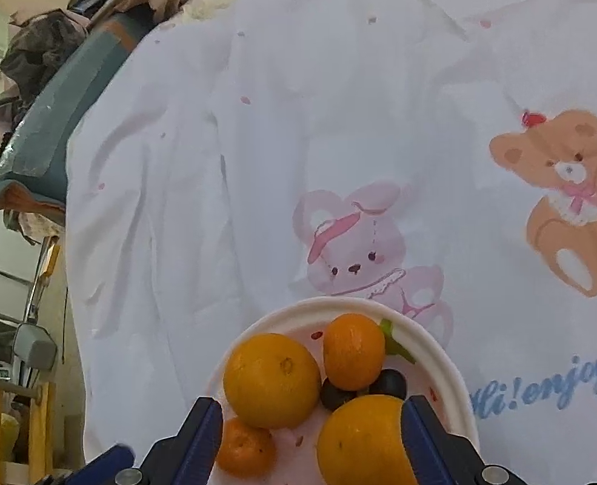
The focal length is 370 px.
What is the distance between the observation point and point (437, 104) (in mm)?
272

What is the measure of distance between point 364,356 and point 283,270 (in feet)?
0.369

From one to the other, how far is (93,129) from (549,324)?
55.9 centimetres

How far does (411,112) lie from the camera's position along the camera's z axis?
283mm

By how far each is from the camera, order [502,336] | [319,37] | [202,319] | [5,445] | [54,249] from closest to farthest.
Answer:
[502,336]
[202,319]
[319,37]
[5,445]
[54,249]

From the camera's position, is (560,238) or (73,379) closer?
(560,238)

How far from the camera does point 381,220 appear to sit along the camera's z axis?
0.259 meters

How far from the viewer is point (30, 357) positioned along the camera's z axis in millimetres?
1432

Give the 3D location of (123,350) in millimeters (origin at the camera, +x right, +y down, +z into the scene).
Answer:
(-173, 100, 327)

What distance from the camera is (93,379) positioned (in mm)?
310

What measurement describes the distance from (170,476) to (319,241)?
223mm

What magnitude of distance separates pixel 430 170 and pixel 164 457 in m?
0.240

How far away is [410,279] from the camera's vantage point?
0.750 ft

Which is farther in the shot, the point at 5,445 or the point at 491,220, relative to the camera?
the point at 5,445

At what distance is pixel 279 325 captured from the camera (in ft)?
0.835

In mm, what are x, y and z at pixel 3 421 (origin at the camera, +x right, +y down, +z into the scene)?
(-1424, 757, 1208)

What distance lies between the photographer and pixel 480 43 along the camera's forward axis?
27.3cm

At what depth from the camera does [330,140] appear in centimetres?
32.2

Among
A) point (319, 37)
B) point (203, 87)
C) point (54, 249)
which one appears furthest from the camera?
point (54, 249)

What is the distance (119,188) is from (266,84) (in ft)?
0.720

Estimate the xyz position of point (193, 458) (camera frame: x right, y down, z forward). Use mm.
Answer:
(-28, 55, 83)

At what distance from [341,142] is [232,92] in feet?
0.466

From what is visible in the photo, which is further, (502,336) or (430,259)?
(430,259)
